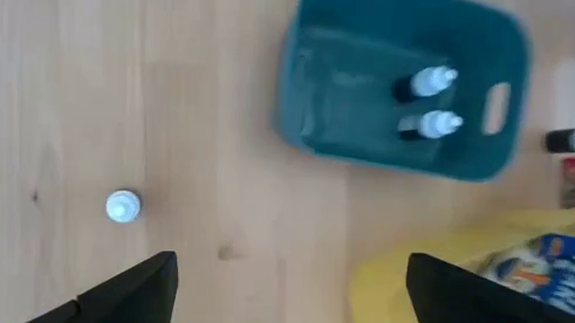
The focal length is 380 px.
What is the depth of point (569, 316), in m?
0.069
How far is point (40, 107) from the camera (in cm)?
22.7
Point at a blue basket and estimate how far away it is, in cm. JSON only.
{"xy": [364, 41], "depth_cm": 26.5}
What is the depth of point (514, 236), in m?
0.258
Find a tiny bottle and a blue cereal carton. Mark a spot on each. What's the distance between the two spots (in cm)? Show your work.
Tiny bottle: pixel (419, 86), depth ≈ 24.7 cm
Blue cereal carton: pixel (573, 272), depth ≈ 22.4 cm
Offset across the image ≈ 14.3 cm
Depth offset = 24.7 − 22.4 = 2.3 cm
Straight-line distance = √(offset across the image² + depth offset²) = √(14.3² + 2.3²) = 14.5 cm
